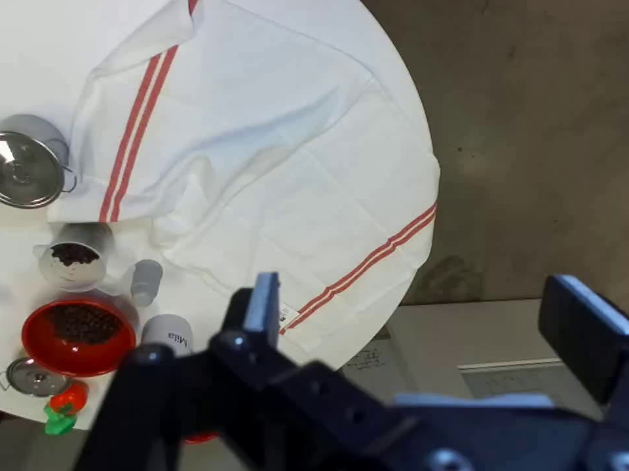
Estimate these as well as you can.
[INFO] depth order the point at (58, 36) vs the point at (607, 228) - farther: The point at (607, 228).
[INFO] the point at (111, 116) distance from viewpoint: 63 centimetres.
[INFO] the point at (292, 28) distance from lens: 61 centimetres.
[INFO] camera proximity the point at (533, 125) vs the point at (445, 258): The point at (533, 125).
[INFO] camera range to the point at (512, 305): 202 centimetres.
